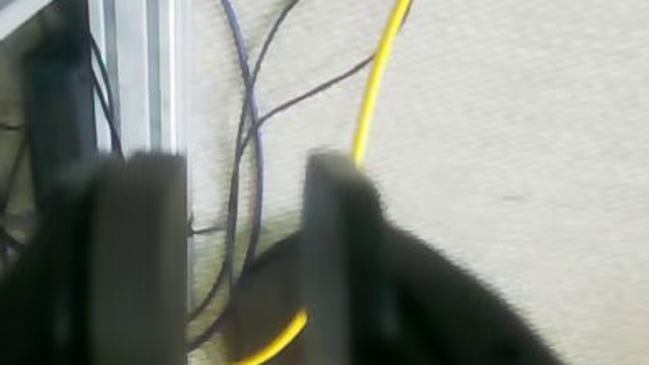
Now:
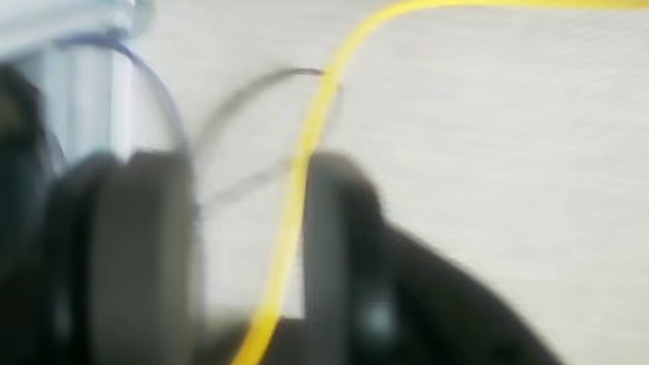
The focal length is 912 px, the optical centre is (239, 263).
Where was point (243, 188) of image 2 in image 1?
[305, 92]
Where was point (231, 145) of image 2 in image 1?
[294, 43]
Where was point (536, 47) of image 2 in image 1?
out of view
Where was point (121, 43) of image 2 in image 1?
out of view
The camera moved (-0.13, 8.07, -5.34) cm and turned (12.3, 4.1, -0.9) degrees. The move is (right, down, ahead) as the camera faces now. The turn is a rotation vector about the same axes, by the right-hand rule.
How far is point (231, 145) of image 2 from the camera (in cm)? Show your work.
Same point in image 1: (294, 43)
Lens distortion: small
With the camera's turn undone = (294, 43) rotated by (-12.3, -4.1, 0.9) degrees = (230, 244)
Shift in y = 244 − 145 = 99 px
Pixels from centre = 244 − 263 = -19 px
Depth = (focal length × move down − pixels from centre × move ahead) ÷ shift = (912 × 8.07 − (-19) × (-5.34)) ÷ 99 = (7359.84 − 101.46) ÷ 99 = 7258.38 ÷ 99 = 73.3 cm
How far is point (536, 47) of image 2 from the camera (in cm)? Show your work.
Same point in image 1: out of view, so can't triangulate
Depth ≈ 69.6 cm
